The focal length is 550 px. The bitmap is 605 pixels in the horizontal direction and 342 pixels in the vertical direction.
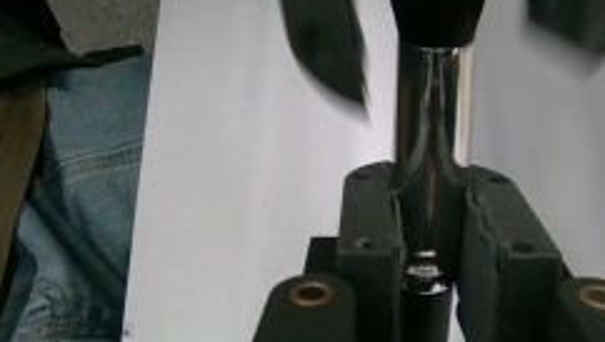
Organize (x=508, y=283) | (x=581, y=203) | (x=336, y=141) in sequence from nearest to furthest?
(x=508, y=283) → (x=581, y=203) → (x=336, y=141)

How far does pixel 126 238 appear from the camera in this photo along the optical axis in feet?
1.01

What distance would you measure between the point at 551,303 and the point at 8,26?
37.5 centimetres

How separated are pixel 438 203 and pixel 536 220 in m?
0.02

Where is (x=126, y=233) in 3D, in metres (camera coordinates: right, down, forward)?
(-0.094, 0.034, 0.307)

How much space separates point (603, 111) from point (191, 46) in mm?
158

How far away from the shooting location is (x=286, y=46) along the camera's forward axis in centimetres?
21.5

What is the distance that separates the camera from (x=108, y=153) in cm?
31.6

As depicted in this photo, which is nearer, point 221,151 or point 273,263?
point 273,263

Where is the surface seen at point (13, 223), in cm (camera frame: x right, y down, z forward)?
(-13.8, 2.5, 28.1)

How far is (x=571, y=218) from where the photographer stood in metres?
0.17

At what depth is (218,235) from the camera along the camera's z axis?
187 mm

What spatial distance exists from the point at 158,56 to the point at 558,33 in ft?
0.56

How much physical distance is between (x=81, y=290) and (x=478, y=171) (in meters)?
0.23

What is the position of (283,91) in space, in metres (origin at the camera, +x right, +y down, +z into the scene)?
(-0.006, -0.030, 0.206)

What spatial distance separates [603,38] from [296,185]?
127mm

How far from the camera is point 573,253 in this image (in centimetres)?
16.3

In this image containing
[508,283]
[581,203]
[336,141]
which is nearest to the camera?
[508,283]

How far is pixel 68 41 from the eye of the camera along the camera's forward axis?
3.552ft

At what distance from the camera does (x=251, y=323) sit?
6.84 inches

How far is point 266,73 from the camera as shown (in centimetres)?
21.1

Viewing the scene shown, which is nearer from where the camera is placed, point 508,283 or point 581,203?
point 508,283
